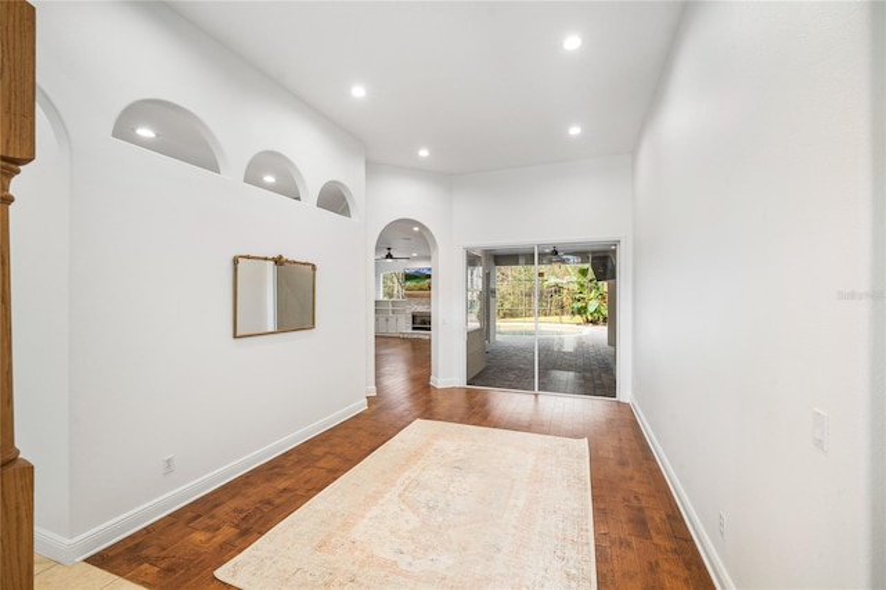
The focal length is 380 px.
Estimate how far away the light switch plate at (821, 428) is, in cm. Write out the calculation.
Endpoints: (820, 410), (820, 450)
Actual span ≈ 11.7 cm
Span in pixels = 450 − 410 = 40 px
Distance from the camera = focal length × actual span / span in pixels = 380 × 11.7 / 40 = 111.2 cm
